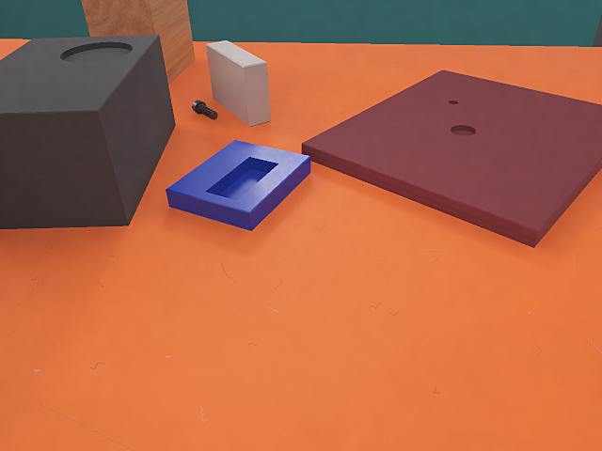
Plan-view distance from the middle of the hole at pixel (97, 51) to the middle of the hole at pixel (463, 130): 21.4 cm
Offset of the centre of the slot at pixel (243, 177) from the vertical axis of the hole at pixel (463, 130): 14.0 cm
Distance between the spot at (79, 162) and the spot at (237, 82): 13.8 cm
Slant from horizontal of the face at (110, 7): 90 degrees
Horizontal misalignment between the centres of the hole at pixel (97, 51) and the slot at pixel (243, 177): 10.4 cm
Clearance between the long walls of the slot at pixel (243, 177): 1.9 cm
